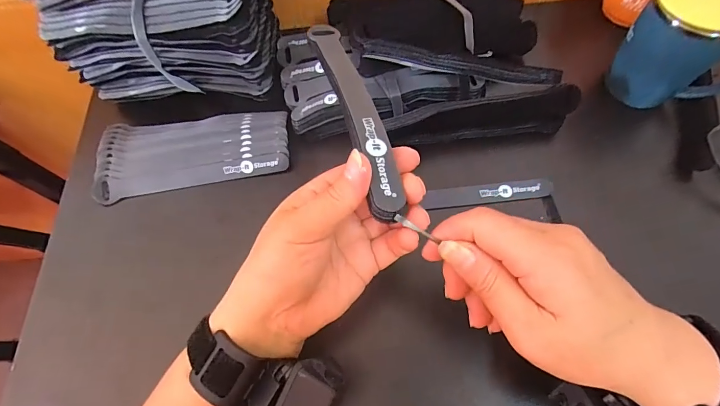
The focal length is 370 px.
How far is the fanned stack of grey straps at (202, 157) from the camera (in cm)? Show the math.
Edge pixels: (94, 169), (289, 152)
Real size ≈ 20.8 cm
Apparent size = sqrt((289 - 94)^2 + (169 - 152)^2) = 196 px
Depth = focal length * real size / apparent size = 370 * 20.8 / 196 = 39.3 cm
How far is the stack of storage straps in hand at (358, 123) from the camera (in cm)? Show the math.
Edge pixels: (323, 24), (394, 220)
Real size ≈ 13.8 cm
Apparent size = sqrt((394 - 323)^2 + (220 - 24)^2) = 208 px
Depth = focal length * real size / apparent size = 370 * 13.8 / 208 = 24.5 cm
